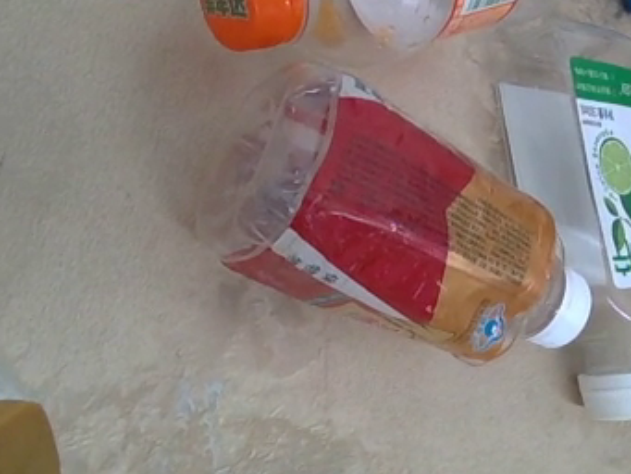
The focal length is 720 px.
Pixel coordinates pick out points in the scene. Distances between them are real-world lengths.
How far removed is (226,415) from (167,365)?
23 millimetres

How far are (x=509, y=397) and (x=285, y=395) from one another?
96 mm

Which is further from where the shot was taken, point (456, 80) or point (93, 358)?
point (456, 80)

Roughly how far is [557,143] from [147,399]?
0.174m

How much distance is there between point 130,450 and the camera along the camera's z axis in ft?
0.667

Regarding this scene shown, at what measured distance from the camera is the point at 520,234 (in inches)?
8.41

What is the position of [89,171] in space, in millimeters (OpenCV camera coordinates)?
(-63, -19, 211)

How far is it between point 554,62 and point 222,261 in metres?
0.161

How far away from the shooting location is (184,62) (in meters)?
0.232

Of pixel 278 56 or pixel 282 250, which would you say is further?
pixel 278 56

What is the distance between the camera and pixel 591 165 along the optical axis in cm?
26.5

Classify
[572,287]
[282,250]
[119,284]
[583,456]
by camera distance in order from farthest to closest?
[583,456], [572,287], [119,284], [282,250]

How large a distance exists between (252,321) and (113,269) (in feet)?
0.146

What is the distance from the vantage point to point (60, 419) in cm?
19.6

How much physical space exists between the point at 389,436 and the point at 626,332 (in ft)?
0.321

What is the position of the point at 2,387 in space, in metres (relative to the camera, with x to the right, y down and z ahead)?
(-0.076, 0.036, 0.191)

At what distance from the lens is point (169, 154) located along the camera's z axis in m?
0.224

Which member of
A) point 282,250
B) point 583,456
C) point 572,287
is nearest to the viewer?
point 282,250

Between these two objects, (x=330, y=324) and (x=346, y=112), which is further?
(x=330, y=324)

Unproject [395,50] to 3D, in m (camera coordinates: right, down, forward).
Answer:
(0.026, -0.061, 0.233)

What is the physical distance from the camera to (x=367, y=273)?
193 millimetres

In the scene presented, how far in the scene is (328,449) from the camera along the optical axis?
0.233 m

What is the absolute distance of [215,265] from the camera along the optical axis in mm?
225
